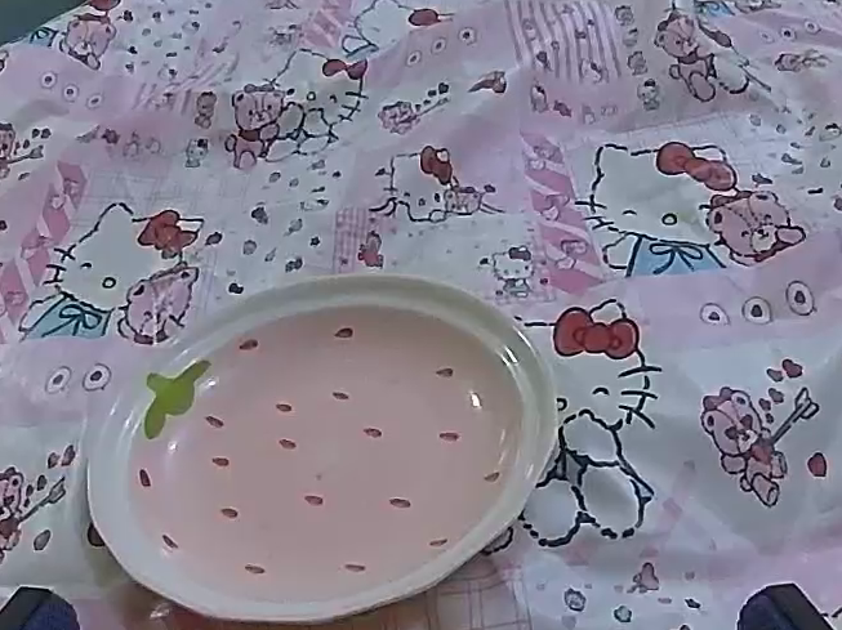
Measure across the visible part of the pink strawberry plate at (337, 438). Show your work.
Physical size ≈ 19.6 cm
Edge pixels: (92, 518), (551, 380)
Size in pixels = √((551 - 92)² + (518 - 380)²) = 479 px
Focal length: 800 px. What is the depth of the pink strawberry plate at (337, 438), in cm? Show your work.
Distance from the camera = focal length · physical size / size in pixels = 800 · 19.6 / 479 = 32.7 cm
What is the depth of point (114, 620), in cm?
28.7
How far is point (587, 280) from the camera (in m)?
0.394
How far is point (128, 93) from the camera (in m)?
0.602
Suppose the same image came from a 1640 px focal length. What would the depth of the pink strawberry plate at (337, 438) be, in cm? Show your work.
Distance from the camera = focal length · physical size / size in pixels = 1640 · 19.6 / 479 = 67.1 cm
